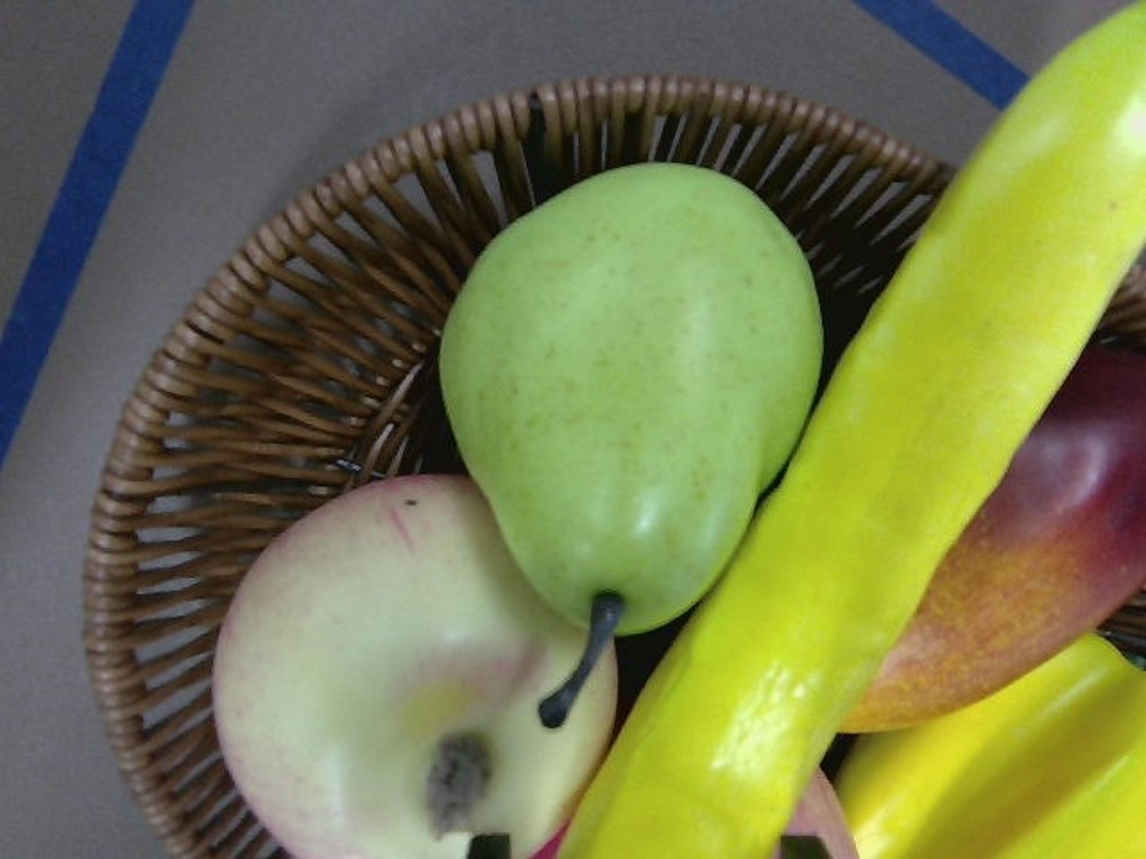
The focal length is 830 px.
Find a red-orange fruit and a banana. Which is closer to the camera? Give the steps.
Red-orange fruit: at (1059, 535), depth ~ 16.9 cm
Banana: at (860, 501), depth ~ 14.6 cm
Depths: 14.6 < 16.9
Closer: banana
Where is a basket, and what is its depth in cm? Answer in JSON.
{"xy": [213, 394], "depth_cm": 16.6}
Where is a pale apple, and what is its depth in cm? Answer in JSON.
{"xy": [393, 680], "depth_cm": 14.1}
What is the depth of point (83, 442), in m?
0.195
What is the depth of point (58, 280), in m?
0.184
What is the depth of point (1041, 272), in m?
0.136
